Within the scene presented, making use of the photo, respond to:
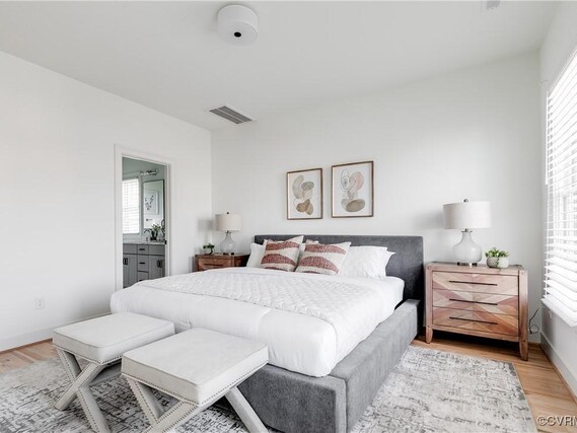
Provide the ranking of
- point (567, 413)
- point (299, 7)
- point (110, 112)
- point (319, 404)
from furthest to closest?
point (110, 112) > point (299, 7) > point (567, 413) > point (319, 404)

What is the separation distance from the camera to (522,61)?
3.13m

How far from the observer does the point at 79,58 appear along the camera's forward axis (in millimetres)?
2941

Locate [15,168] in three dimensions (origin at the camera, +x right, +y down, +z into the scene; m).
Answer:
(-2.48, -0.43, 2.91)

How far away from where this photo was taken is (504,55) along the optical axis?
3.13 m

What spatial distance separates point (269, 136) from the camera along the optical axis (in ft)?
15.2

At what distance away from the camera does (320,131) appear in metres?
4.21

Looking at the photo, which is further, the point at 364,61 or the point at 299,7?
the point at 364,61

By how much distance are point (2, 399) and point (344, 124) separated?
3.92 metres

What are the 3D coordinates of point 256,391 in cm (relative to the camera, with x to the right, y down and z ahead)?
(-17, 92, 172)

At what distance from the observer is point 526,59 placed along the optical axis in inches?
122

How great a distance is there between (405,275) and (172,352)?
8.55 ft

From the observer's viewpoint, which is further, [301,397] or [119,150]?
[119,150]

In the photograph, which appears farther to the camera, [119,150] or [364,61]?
[119,150]

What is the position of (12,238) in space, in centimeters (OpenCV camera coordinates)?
(-248, 20, 288)

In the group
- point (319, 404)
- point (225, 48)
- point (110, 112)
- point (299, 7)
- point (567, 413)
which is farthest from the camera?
point (110, 112)

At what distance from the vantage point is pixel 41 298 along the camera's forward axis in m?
3.08

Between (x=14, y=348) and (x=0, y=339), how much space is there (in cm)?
15

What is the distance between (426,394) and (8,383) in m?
2.79

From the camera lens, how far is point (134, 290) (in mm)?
2510

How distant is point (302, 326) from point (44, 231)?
9.34ft

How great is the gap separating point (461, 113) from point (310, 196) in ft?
6.09

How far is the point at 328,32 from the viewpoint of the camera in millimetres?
2667
